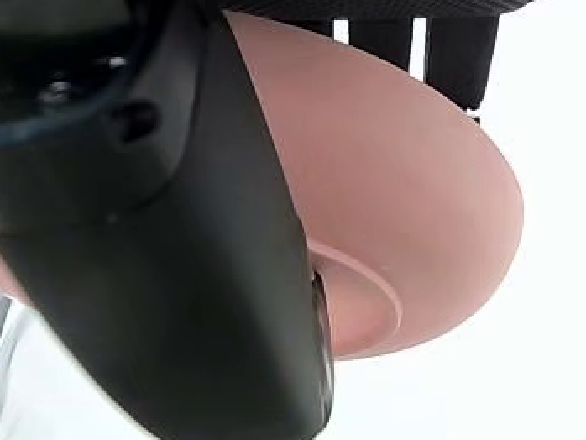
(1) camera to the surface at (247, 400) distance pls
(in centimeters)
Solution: 7.3
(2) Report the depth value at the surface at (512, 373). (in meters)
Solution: 0.389
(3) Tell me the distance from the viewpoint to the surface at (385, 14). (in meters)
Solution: 0.079
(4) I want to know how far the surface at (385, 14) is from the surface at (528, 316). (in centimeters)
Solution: 37.4
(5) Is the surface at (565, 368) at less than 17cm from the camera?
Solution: No
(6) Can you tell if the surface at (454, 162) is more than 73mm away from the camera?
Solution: Yes
